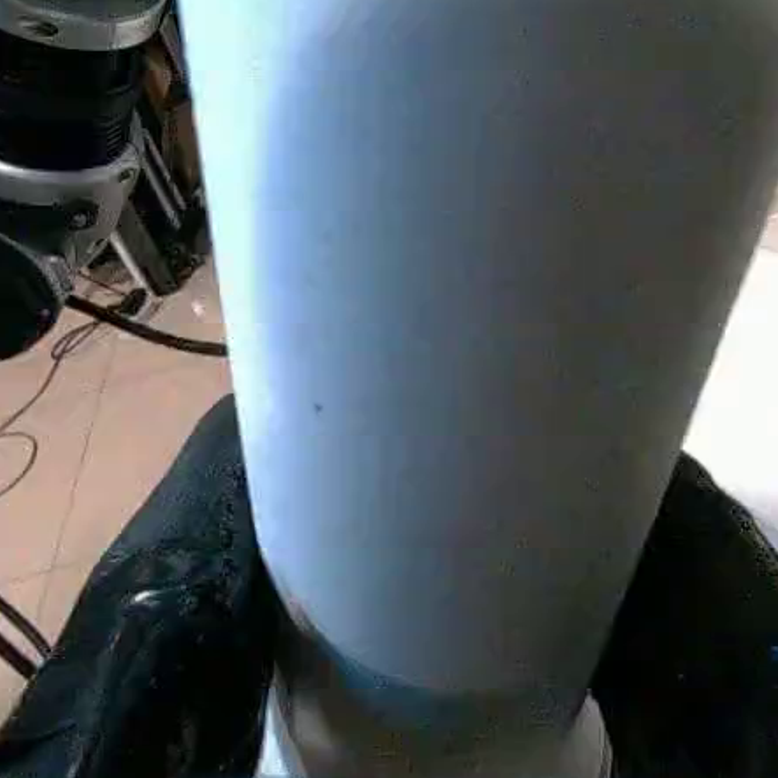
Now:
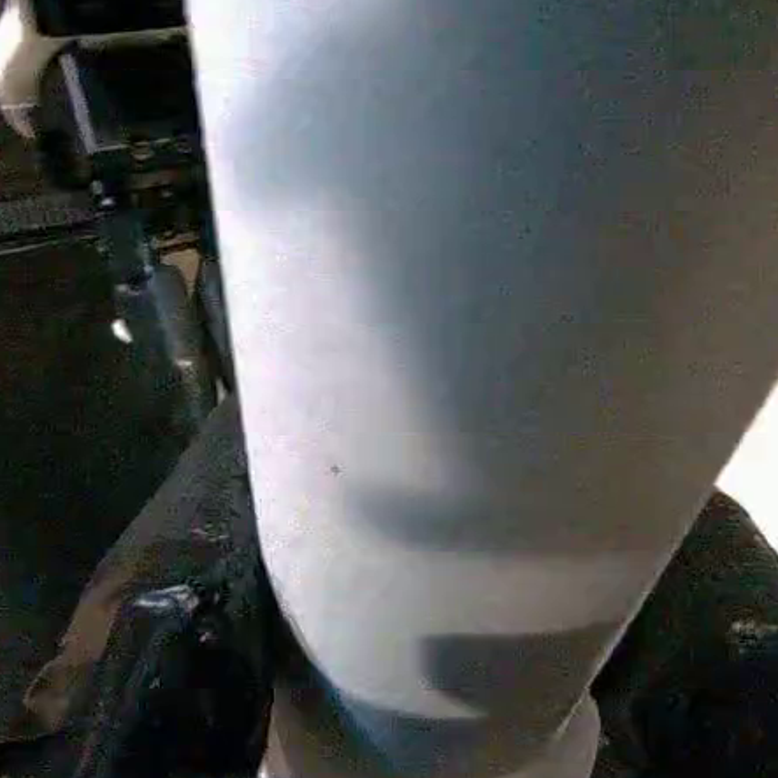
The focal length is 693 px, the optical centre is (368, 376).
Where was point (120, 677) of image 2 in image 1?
on the gripper
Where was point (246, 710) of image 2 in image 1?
on the gripper
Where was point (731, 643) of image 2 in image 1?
on the gripper
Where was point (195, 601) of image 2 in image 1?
on the gripper
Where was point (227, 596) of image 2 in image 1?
on the gripper
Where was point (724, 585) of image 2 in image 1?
on the gripper
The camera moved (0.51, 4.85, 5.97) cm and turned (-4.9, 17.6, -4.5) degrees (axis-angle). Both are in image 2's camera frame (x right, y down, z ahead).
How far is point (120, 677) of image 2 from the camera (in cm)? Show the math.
Match in image 1: it moves with the camera, so can't triangulate
Depth by eye ≈ 6.0 cm
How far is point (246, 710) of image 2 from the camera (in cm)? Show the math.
Match in image 1: it moves with the camera, so can't triangulate
Depth by eye ≈ 7.6 cm
